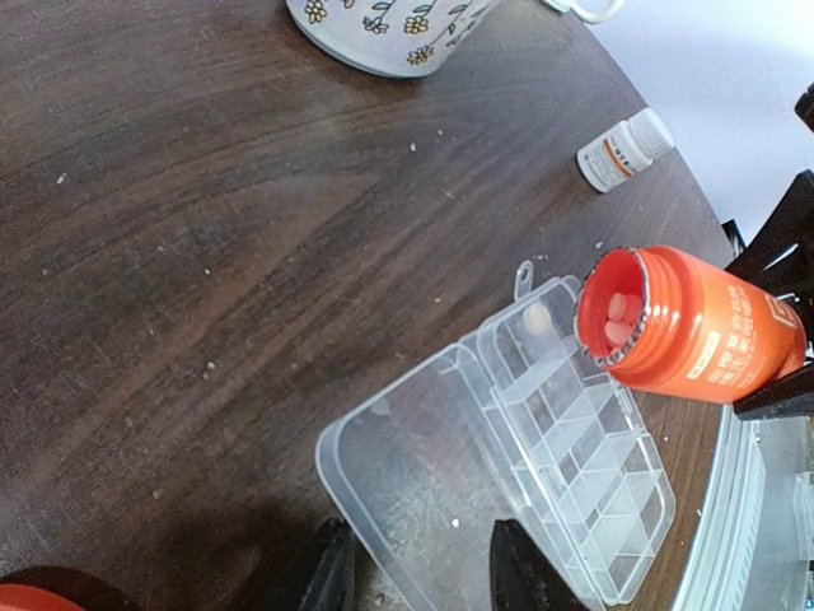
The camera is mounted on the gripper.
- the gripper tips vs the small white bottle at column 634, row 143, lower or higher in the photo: lower
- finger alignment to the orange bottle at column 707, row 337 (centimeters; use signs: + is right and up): (9.2, 3.3)
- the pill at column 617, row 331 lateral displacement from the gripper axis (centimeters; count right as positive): 6.4
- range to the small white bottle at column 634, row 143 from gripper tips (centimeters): 23.6
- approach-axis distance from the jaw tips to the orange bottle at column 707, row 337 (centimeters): 4.1
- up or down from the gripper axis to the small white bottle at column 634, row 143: up
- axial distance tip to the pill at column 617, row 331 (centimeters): 5.5
